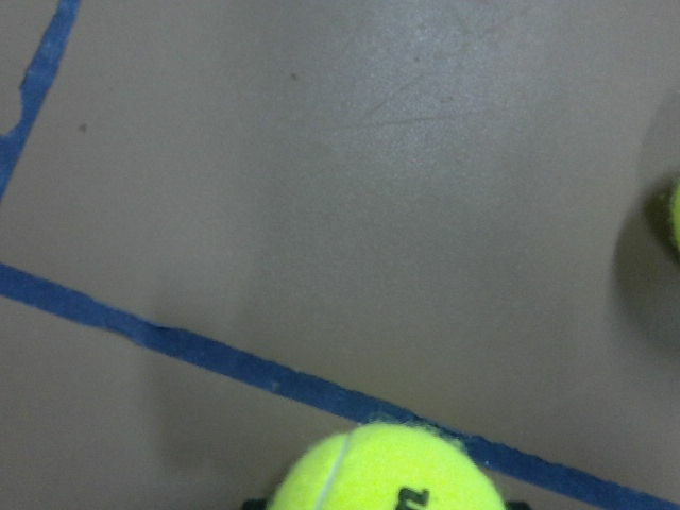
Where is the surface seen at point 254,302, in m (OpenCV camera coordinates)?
(-0.029, 0.017, 0.166)

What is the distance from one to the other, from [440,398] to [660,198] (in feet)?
0.357

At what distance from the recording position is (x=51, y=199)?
16.4 cm

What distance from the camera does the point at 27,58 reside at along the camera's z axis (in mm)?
167

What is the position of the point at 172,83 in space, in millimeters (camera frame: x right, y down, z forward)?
(-58, -59, 170)

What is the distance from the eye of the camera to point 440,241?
172mm

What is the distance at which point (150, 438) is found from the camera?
16.1 cm

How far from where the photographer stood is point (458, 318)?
0.170 m

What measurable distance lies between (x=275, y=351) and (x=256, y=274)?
2.7 centimetres

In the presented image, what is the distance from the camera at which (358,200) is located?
17.1cm

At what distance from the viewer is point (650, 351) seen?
174mm

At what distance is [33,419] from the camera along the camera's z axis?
0.159 meters

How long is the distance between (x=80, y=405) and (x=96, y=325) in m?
0.026

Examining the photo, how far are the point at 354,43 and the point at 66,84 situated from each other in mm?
101

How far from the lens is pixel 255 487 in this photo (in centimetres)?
16.2

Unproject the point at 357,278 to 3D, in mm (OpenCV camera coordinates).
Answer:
(6, 9, 169)

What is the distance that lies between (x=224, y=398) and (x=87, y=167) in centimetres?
9.1

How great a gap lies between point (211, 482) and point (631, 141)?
190 mm
